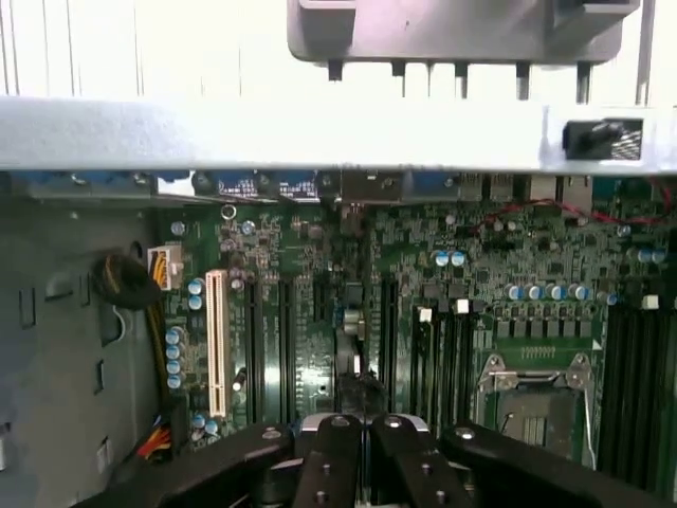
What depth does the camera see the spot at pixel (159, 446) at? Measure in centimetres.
22.6 centimetres

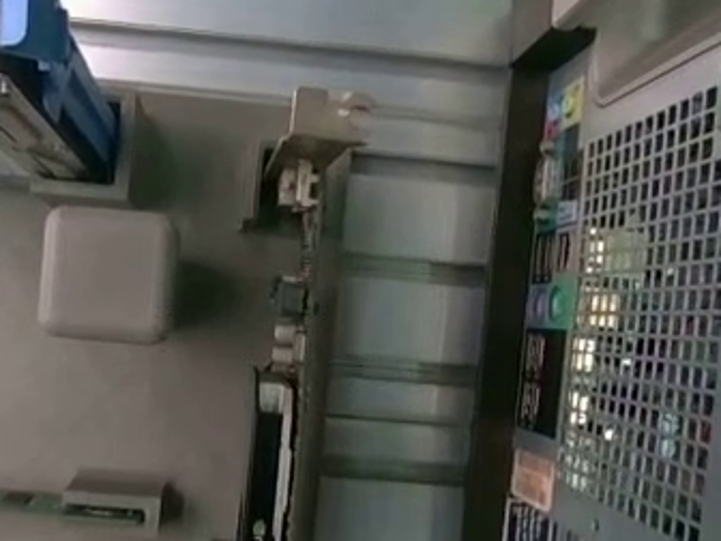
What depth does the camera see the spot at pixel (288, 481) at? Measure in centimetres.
24.6 centimetres

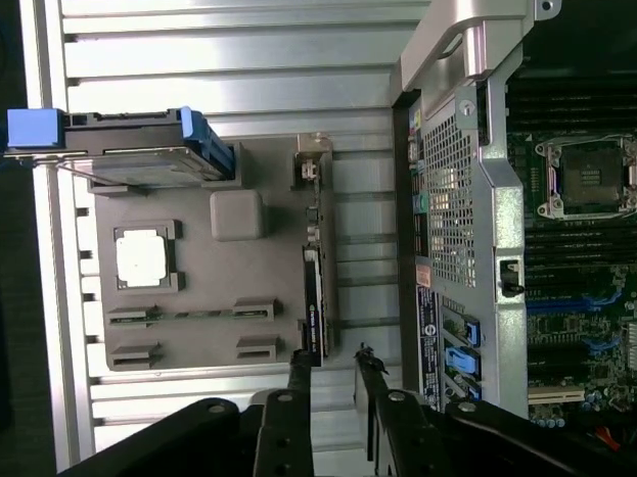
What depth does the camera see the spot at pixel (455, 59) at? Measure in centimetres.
31.7 centimetres

